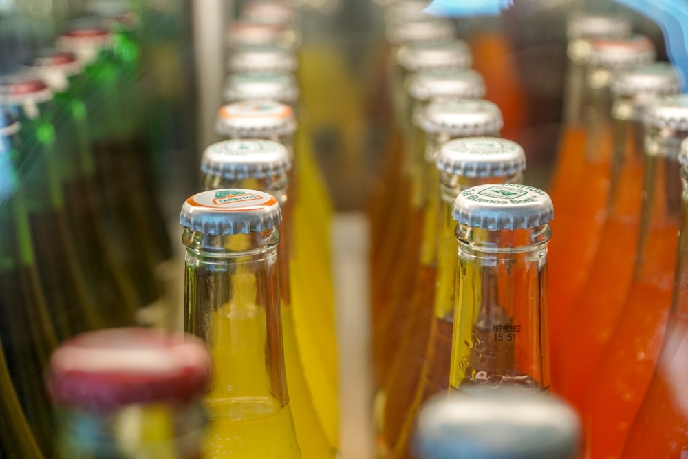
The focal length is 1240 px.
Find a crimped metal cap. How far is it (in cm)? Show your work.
Position in the image: (503, 207)
Opposite edges: (454, 207), (552, 207)
Size in the image = 552 - 454 = 98 px
True size ~ 3.0 cm
Distance = focal length * true size / size in the image = 1240 * 3.0 / 98 = 38.0 cm
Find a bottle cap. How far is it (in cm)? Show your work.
Position in the image: (127, 369)
Opposite edges: (49, 374), (208, 363)
Size in the image = sqrt((208 - 49)**2 + (374 - 363)**2) = 159 px
True size ~ 3.6 cm
Distance = focal length * true size / size in the image = 1240 * 3.6 / 159 = 28.1 cm
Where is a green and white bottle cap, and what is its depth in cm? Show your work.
Position in the image: (230, 211)
Opposite edges: (180, 214), (281, 211)
Size in the image = sqrt((281 - 180)**2 + (214 - 211)**2) = 101 px
True size ~ 3.1 cm
Distance = focal length * true size / size in the image = 1240 * 3.1 / 101 = 38.1 cm
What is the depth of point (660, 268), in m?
0.490
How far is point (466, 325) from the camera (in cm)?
39.5
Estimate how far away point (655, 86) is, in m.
0.546
